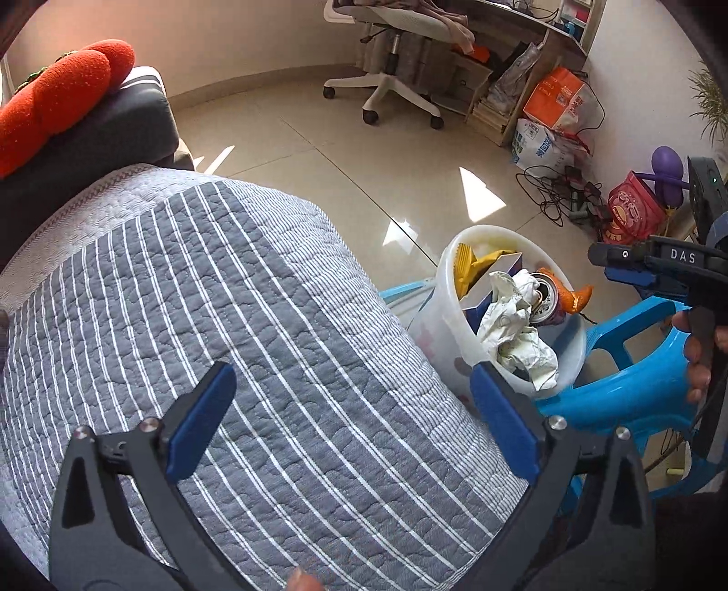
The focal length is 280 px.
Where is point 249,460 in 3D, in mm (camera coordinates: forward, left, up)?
(169, 76, -131)

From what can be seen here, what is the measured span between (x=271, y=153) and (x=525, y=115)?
1139 mm

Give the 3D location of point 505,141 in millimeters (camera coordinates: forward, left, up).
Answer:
(1099, -765, 715)

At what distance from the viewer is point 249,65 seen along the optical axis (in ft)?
3.416

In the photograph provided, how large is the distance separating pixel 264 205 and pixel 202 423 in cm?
26.0

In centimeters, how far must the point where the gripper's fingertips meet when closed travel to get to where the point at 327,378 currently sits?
9.0

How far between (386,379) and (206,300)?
171mm

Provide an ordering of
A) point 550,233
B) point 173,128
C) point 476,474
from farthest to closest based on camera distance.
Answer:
point 550,233 → point 173,128 → point 476,474

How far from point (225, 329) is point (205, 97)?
56.37 inches

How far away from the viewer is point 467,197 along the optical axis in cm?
81.6

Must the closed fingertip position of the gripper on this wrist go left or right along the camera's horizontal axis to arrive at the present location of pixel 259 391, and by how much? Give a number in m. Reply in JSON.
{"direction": "left", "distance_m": 0.071}

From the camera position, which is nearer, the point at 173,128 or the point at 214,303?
the point at 214,303

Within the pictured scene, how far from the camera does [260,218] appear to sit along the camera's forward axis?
28.1 centimetres

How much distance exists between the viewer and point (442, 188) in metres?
0.819

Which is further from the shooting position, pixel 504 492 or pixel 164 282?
pixel 164 282

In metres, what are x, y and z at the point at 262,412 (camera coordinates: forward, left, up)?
(0.190, 0.067, -0.097)

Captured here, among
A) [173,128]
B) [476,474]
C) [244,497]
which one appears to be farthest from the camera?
[173,128]

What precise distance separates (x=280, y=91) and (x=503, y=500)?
1590mm

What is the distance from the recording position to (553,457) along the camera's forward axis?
49 mm

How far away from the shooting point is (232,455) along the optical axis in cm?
16.9

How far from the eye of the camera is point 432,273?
0.631 meters

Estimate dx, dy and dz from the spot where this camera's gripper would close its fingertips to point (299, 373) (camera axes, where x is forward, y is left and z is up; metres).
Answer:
(0.079, 0.040, -0.034)

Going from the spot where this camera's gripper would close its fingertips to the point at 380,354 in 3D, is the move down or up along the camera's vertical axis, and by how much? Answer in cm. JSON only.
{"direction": "down", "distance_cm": 2.2}

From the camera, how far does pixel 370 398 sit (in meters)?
0.205

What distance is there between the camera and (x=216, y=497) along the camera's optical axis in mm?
146

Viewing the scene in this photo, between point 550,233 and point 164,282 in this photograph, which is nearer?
point 164,282

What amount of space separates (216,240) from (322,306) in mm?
132
